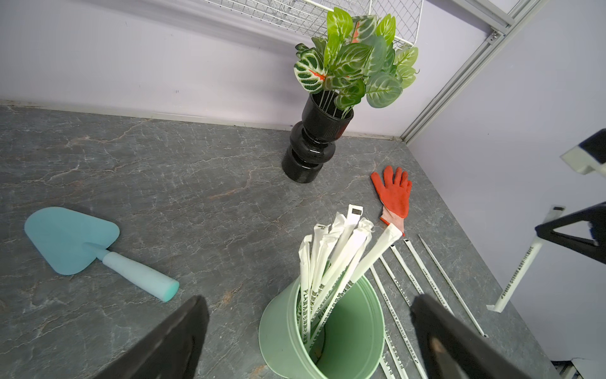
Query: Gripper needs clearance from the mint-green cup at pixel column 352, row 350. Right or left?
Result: left
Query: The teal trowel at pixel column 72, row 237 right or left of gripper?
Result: left
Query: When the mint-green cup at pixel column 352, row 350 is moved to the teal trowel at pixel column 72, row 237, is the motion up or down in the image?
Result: up
